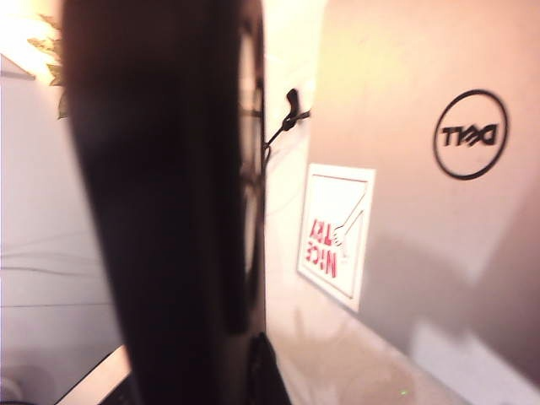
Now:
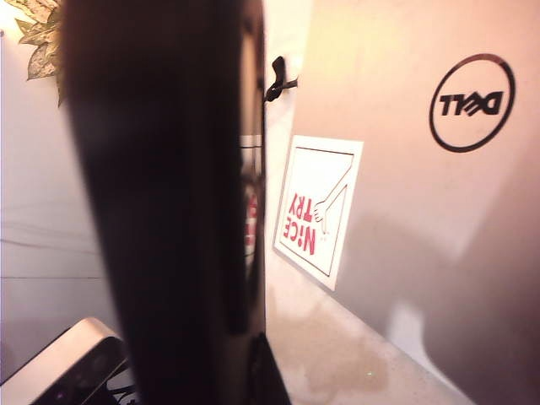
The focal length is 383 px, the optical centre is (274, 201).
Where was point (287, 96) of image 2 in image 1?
[301, 126]
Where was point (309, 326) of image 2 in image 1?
[336, 346]
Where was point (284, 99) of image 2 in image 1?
[299, 129]
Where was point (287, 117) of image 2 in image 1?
[302, 146]
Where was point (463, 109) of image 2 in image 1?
[463, 140]
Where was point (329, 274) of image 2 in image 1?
[352, 296]
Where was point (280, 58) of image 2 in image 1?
[293, 90]
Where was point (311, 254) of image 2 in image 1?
[333, 277]
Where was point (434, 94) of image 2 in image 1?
[437, 125]
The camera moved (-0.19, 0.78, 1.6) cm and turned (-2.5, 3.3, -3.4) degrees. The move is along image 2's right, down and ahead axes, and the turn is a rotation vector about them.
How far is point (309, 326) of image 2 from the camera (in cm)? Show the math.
Match in image 1: (336, 346)
Lens distortion: small
Corrected for the turn = (336, 346) rotated by (2.5, -3.3, 3.4) degrees = (305, 329)
Disparity in x = 305 - 309 = -4 px, too small to triangulate
Depth ≈ 29.2 cm
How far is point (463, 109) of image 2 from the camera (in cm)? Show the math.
Match in image 1: (463, 140)
Lens distortion: small
Corrected for the turn = (463, 140) rotated by (2.5, -3.3, 3.4) degrees = (441, 135)
Disparity in y = 135 - 109 = 26 px
Pixels from centre = 135 - 201 = -66 px
Depth = (focal length × move down - pixels from centre × move ahead) / disparity = (383 × 0.78 - (-66) × 1.6) / 26 = (298.74 - (-105.6)) / 26 = 404.34 / 26 = 15.6 cm
